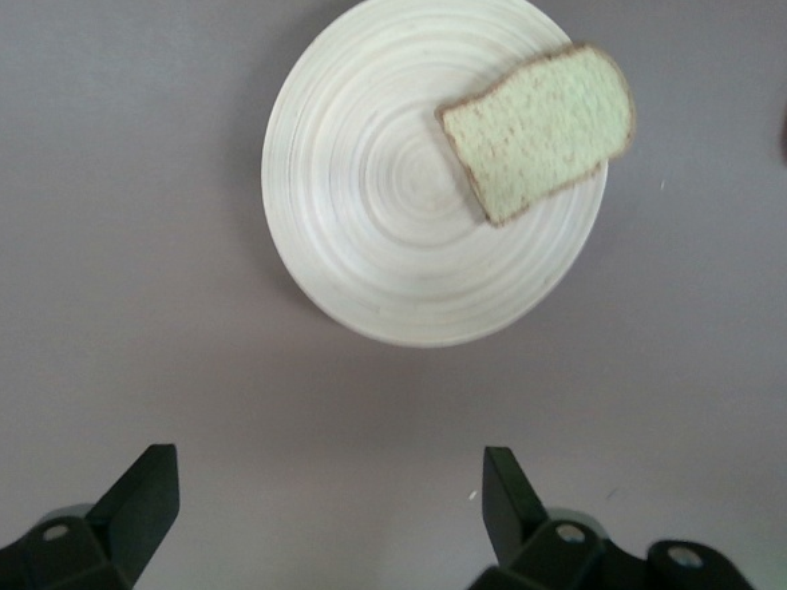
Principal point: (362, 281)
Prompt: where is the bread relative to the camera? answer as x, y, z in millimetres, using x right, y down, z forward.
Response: 147, -125, 440

